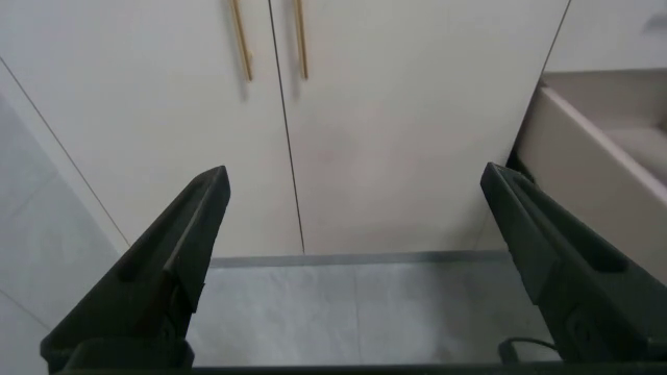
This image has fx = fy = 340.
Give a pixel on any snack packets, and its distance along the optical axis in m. I'd need a view that shows the snack packets, and this one doesn't.
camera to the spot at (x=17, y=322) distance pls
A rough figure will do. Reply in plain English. It's roughly 0.52 metres from the lens.
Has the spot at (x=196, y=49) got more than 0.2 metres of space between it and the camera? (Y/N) Y
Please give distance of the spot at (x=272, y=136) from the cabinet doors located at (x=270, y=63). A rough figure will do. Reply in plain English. Around 0.13 metres.
